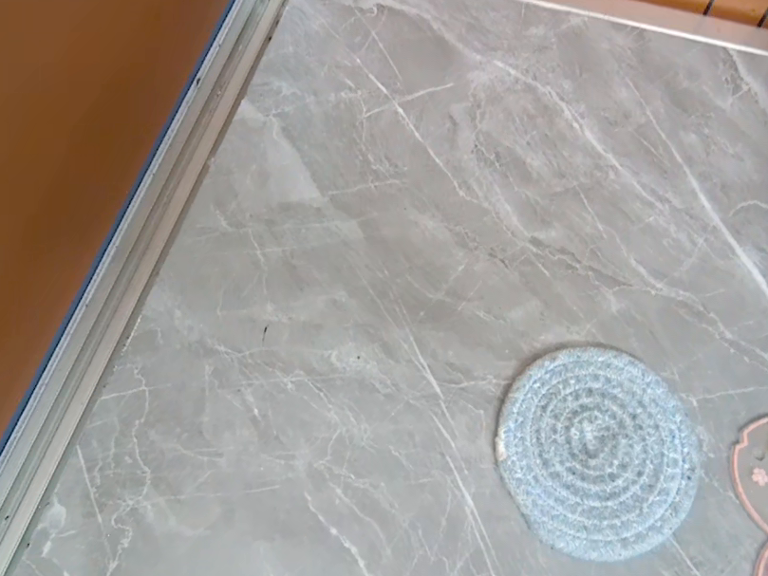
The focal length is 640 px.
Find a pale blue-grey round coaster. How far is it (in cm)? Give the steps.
Pixel: (597, 434)
Edges: (514, 496), (682, 408)
Size in pixels = sqrt((682 - 514)^2 + (496 - 408)^2) = 190 px
Physical size: about 10.2 cm
Distance from the camera = focal length * physical size / size in pixels = 640 * 10.2 / 190 = 34.4 cm
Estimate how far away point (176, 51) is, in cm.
47.3
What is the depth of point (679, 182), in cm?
39.7
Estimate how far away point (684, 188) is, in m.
0.40
